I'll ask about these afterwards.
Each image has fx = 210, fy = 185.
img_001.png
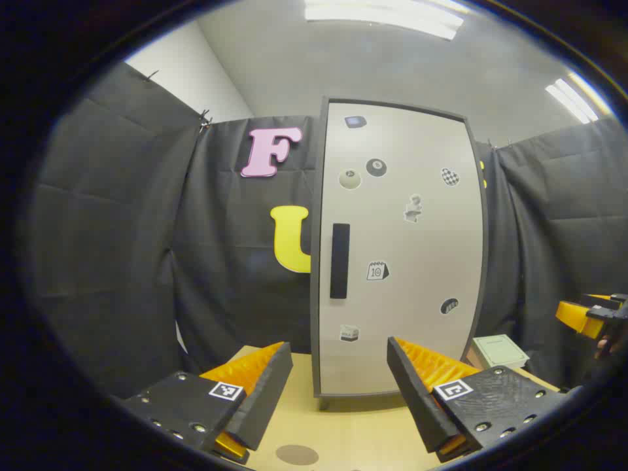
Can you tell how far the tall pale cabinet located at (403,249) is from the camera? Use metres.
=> 0.417m.
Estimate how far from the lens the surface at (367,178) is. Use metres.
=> 0.431m.
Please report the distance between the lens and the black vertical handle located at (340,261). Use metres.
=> 0.422m.
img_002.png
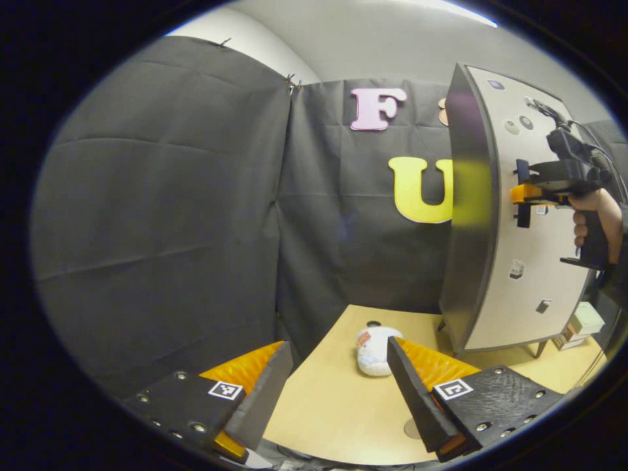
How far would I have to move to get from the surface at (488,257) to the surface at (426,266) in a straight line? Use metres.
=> 0.548m.
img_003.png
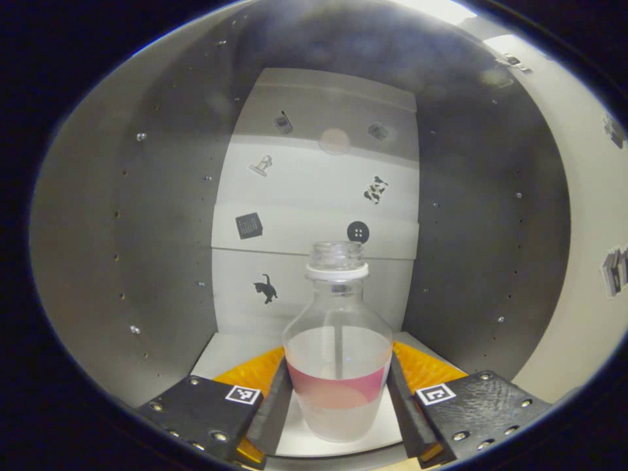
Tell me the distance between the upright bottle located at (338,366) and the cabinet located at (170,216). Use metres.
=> 0.223m.
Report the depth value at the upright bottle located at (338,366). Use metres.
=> 0.083m.
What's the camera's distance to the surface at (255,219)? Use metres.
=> 0.346m.
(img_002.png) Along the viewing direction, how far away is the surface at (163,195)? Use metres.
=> 0.581m.
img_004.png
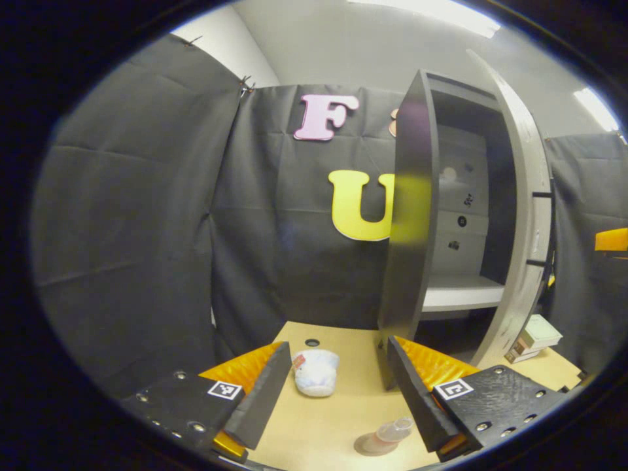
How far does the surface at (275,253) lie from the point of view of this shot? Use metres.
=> 0.959m.
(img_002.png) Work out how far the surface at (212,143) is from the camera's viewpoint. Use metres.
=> 0.724m.
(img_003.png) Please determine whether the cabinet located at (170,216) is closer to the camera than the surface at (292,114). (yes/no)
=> Yes.
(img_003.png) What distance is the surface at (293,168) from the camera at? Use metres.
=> 0.357m.
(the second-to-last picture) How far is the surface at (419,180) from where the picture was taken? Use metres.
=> 0.373m.
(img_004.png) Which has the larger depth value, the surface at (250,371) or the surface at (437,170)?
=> The surface at (437,170).
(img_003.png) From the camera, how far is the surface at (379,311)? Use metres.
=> 0.378m.
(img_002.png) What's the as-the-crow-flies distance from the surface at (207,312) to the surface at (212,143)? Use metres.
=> 0.790m.
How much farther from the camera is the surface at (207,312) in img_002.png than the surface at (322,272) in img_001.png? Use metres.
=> 0.308m.
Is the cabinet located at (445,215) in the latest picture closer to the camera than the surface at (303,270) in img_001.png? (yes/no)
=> Yes.
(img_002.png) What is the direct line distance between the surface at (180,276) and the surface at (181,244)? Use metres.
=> 0.135m.
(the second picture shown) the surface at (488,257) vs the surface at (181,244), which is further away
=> The surface at (181,244).
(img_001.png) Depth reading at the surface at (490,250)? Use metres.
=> 0.846m.
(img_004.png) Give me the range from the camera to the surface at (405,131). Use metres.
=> 0.563m.
